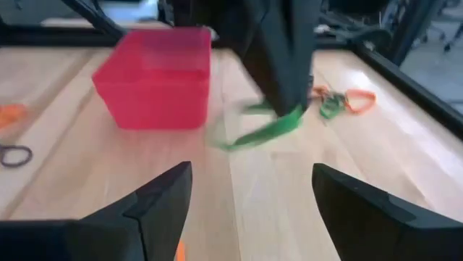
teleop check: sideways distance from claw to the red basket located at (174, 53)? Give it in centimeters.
left: 11.1 centimeters
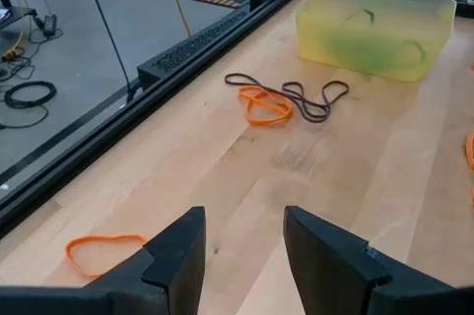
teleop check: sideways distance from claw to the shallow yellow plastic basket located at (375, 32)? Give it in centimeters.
right: 18.8 centimeters
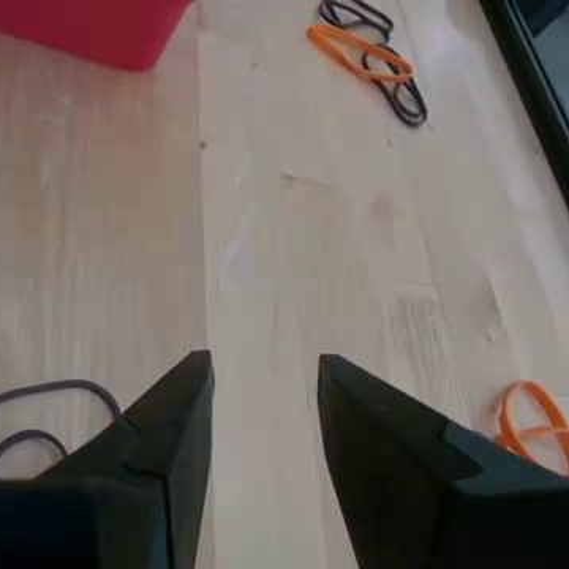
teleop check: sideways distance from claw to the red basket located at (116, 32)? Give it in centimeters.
left: 6.3 centimeters
